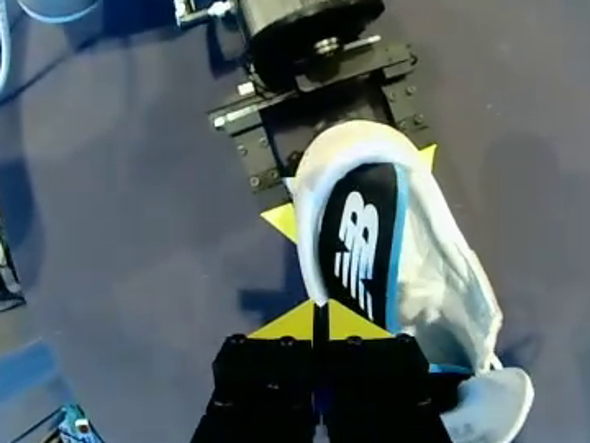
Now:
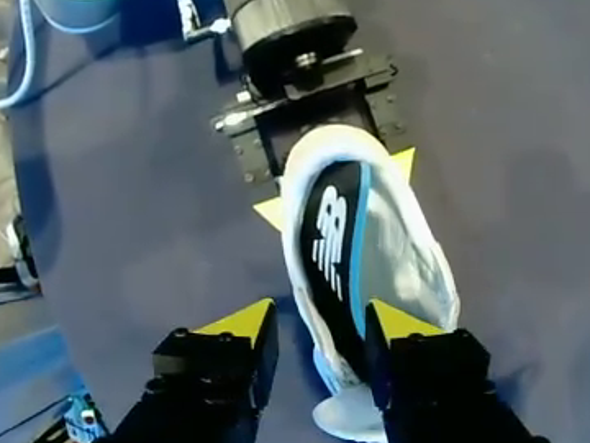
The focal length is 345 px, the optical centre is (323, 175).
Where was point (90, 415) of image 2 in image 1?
[84, 424]
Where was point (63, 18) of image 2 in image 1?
[40, 6]
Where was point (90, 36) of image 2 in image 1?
[71, 26]
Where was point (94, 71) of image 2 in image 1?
[74, 64]
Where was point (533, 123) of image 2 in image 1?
[547, 118]
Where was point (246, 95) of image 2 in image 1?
[249, 88]
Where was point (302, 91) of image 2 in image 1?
[315, 82]
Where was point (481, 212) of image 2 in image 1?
[498, 211]
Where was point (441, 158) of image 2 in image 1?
[457, 153]
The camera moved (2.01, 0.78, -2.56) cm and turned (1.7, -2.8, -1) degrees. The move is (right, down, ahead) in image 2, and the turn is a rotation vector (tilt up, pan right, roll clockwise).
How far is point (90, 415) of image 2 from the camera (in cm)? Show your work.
In image 1: (84, 424)
Lens distortion: too large to triangulate
Estimated depth ≈ 65.0 cm
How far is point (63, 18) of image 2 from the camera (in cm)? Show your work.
In image 1: (40, 6)
Lens distortion: too large to triangulate
Estimated depth ≈ 22.0 cm
